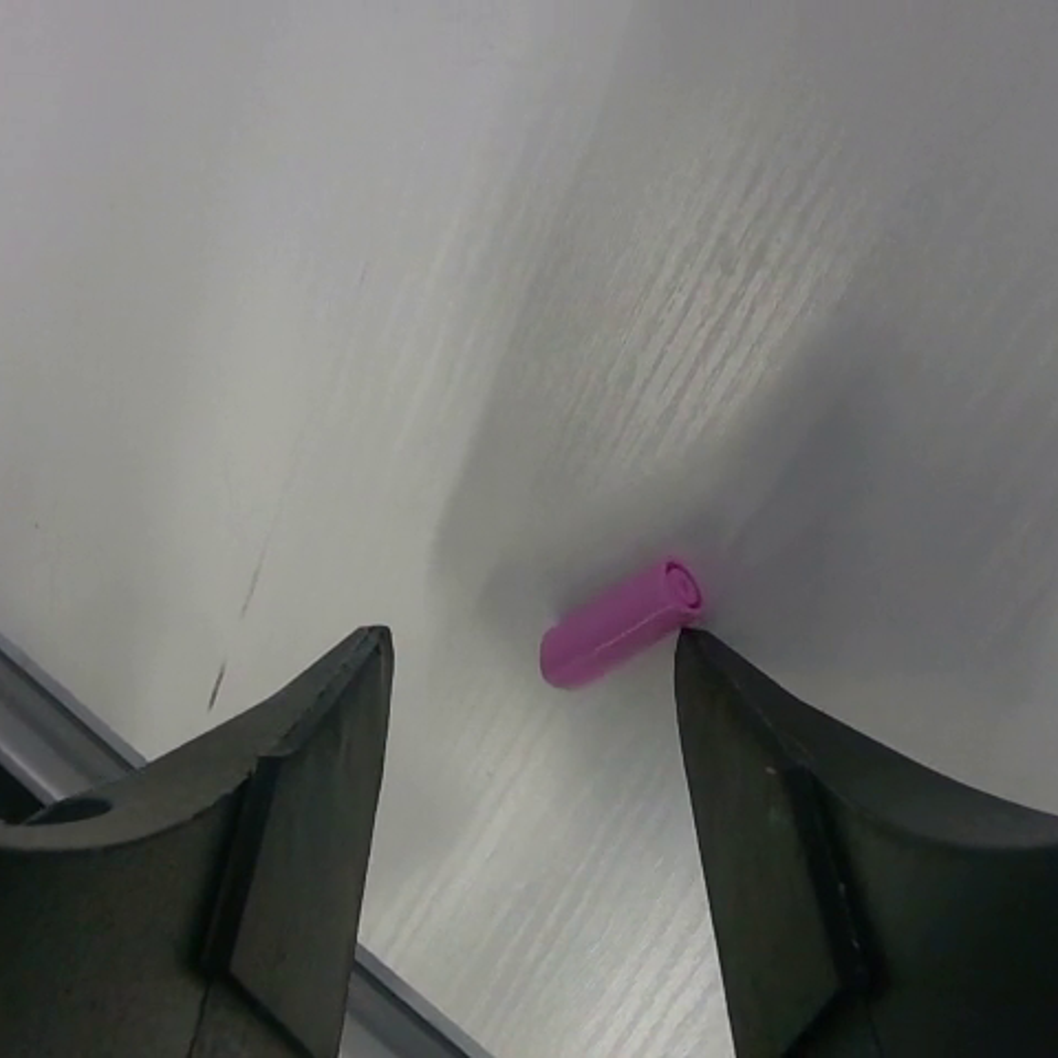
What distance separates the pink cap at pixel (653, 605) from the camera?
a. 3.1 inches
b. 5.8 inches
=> b.
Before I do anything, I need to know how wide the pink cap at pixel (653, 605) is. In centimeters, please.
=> 1.2 centimeters
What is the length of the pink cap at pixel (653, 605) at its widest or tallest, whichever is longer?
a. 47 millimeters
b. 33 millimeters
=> b.
